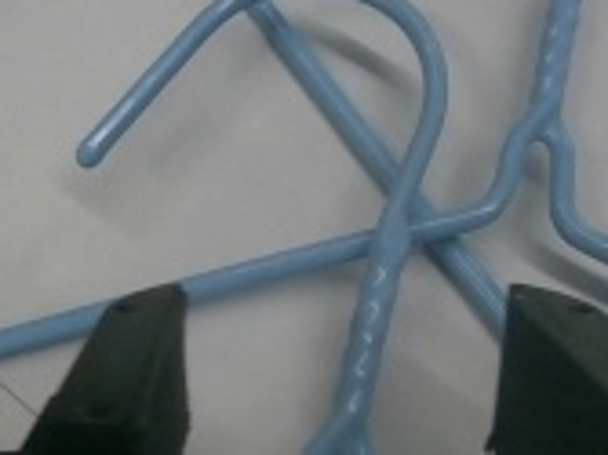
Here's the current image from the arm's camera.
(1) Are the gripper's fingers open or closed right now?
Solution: The gripper is open, with its two fingers spread wide apart.
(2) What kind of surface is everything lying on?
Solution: A plain, light grey surface
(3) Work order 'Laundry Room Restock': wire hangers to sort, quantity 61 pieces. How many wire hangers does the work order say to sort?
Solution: The work order says to sort 61 pieces.
(4) Answer this for the image: the spot at pixel <23, 96> closer to the camera than the spot at pixel <537, 325>? Write 1 for yes and 0 for no.
Solution: 0
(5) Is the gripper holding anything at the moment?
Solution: No, nothing appears to be gripped between its dark fingers.
